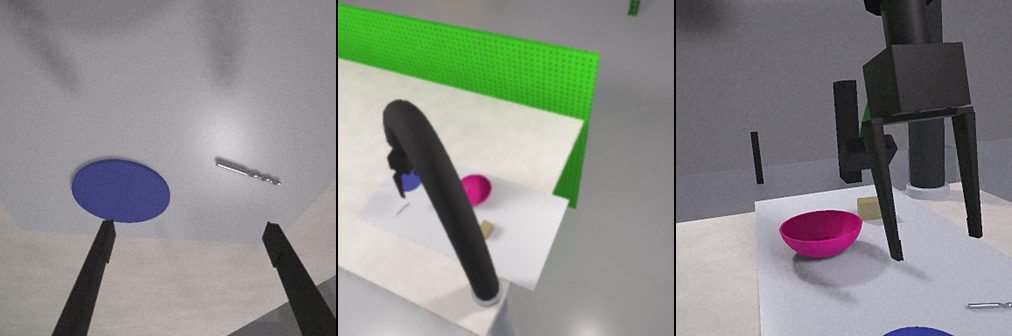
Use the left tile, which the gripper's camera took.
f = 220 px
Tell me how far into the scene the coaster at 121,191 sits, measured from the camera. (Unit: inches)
8.1 inches
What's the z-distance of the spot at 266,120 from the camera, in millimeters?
156 millimeters
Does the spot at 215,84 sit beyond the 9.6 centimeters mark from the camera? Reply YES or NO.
YES
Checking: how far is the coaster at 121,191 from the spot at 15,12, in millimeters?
141 millimeters
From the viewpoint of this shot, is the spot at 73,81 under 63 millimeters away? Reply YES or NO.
NO
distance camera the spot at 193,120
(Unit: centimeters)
15.7 centimeters
